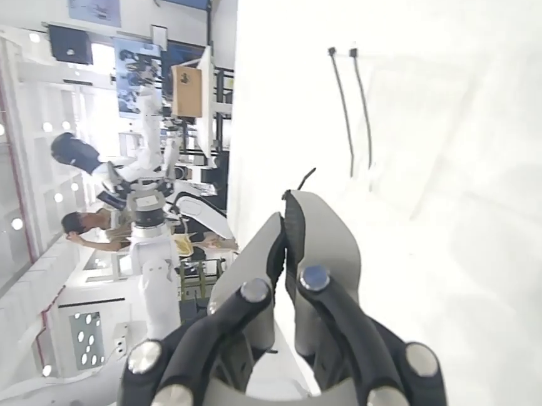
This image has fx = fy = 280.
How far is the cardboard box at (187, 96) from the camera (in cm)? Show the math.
Actual size ≈ 28.9 cm
Edge pixels: (187, 67), (187, 116)
Size in the image = 116 - 67 = 49 px
Depth = focal length · actual size / size in the image = 280 · 28.9 / 49 = 165.1 cm
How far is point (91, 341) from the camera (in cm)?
428.7
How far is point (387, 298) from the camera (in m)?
0.205
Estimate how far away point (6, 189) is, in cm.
387.2
